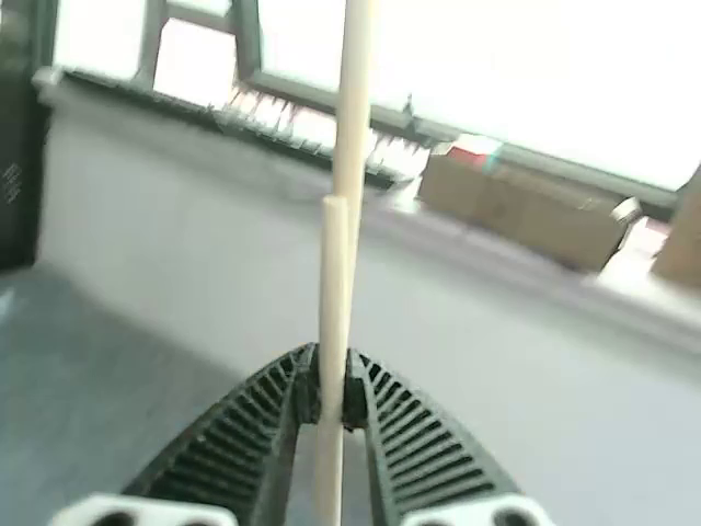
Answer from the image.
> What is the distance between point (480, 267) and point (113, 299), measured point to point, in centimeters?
51.2 cm
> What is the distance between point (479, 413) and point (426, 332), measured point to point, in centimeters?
9.9 cm
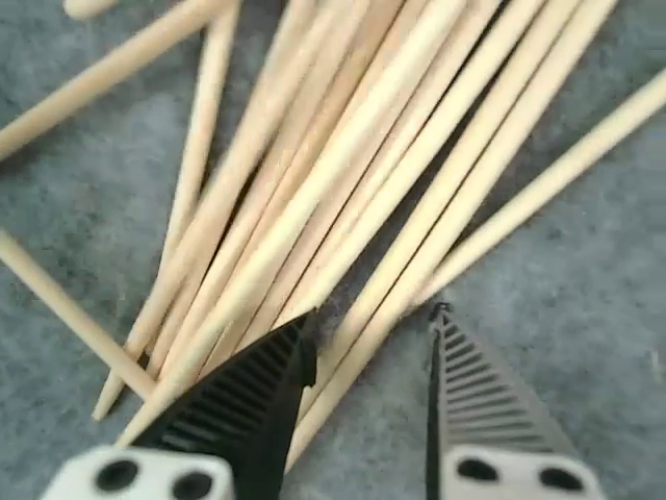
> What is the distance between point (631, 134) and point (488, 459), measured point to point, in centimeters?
7.7 cm
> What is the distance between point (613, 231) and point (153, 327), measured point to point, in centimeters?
12.1 cm
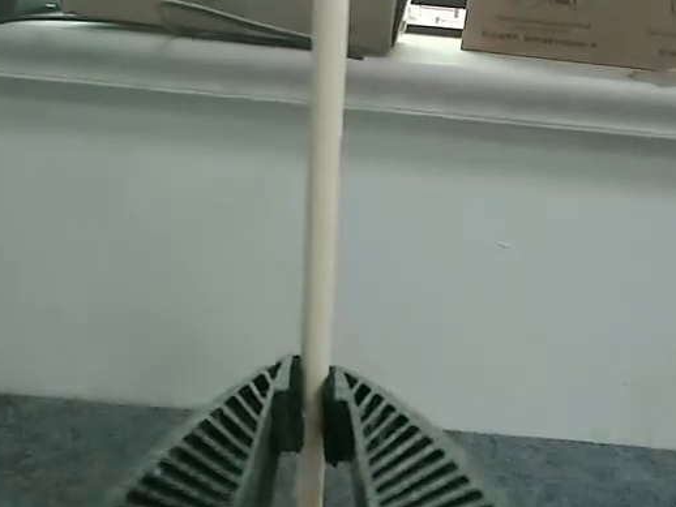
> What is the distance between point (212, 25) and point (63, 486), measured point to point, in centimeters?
31.1 cm
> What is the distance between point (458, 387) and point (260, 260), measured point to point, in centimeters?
18.0 cm
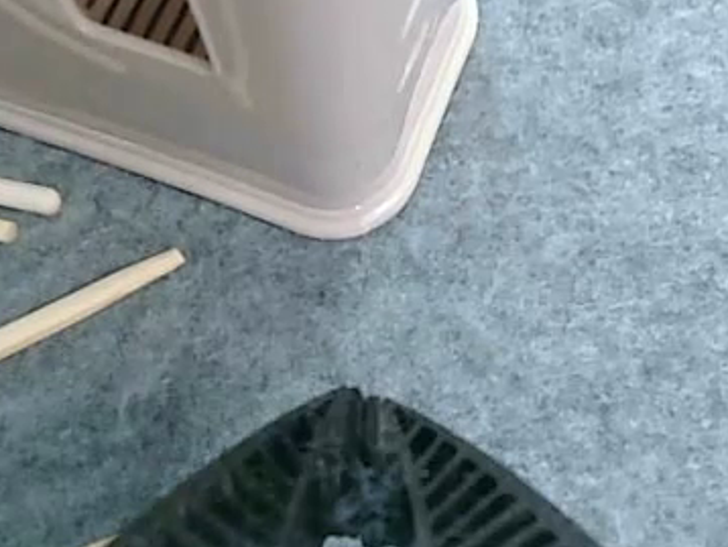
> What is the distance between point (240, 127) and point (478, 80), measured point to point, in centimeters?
6.3 cm
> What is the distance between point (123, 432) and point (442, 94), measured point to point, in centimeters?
9.1 cm
